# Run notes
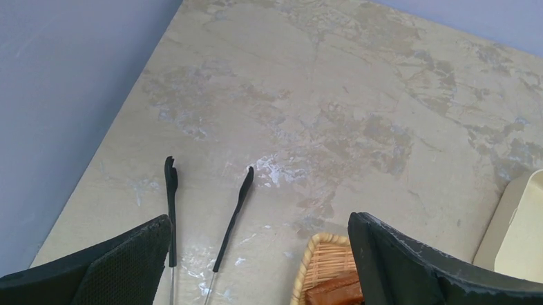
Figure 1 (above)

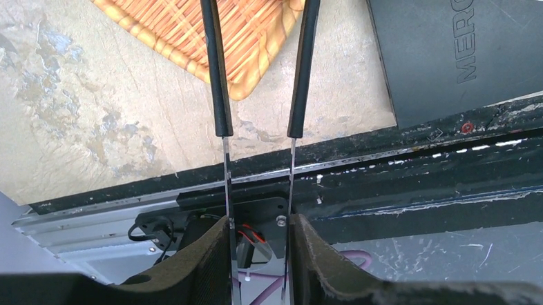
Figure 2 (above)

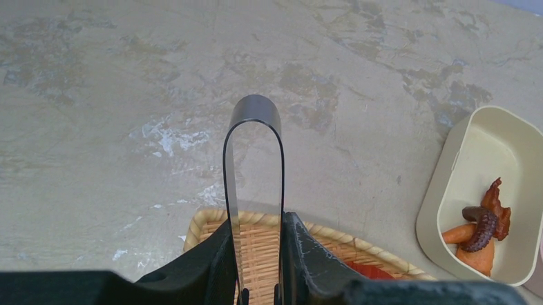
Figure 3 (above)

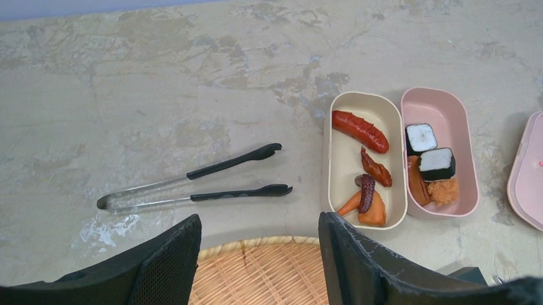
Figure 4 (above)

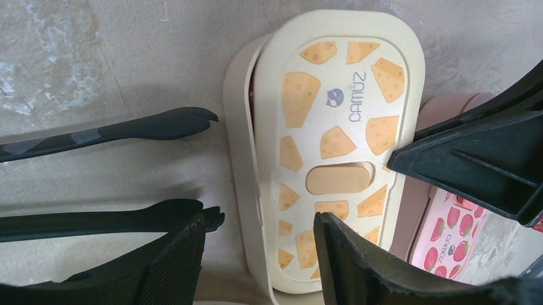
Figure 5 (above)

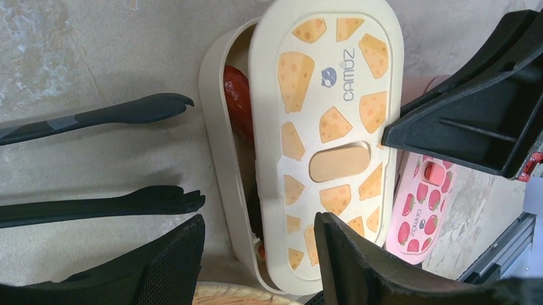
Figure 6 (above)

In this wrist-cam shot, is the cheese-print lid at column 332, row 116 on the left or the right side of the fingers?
From what I can see, right.
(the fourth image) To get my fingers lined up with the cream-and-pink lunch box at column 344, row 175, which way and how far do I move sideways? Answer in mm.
96 mm to the right, roughly.
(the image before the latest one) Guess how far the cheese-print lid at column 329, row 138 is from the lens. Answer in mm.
Around 171 mm.
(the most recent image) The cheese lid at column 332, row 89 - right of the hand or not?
yes
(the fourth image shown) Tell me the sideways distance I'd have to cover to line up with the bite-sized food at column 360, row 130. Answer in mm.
It comes to 119 mm to the right.
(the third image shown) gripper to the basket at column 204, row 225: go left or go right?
The answer is left.
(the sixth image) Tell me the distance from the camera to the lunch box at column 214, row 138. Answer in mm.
Depth: 191 mm.
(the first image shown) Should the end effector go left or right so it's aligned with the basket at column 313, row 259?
Going by the photo, right.
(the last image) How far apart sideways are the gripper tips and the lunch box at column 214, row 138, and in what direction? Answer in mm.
That's 35 mm to the left.
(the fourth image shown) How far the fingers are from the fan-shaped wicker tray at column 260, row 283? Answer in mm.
approx 225 mm
